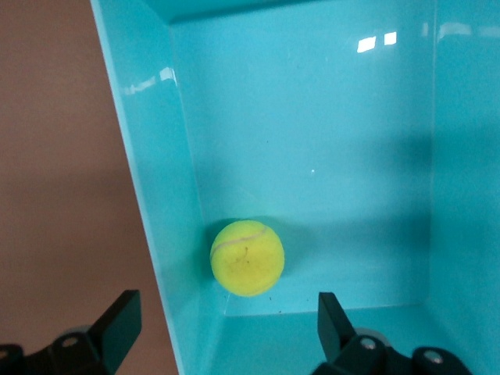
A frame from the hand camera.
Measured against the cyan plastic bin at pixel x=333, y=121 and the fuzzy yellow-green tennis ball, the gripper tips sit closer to the fuzzy yellow-green tennis ball.
